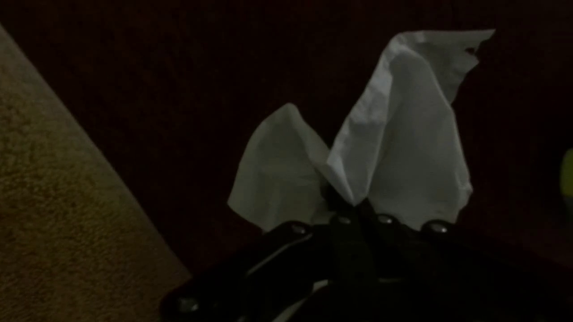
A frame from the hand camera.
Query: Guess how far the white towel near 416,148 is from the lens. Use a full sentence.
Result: The white towel near 416,148 lies at roughly 15.4 cm from the camera.
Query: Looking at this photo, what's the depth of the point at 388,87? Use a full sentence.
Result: By my estimate, the point at 388,87 is 14.7 cm from the camera.
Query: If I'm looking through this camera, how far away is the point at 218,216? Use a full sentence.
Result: In this image, the depth of the point at 218,216 is roughly 16.2 cm.
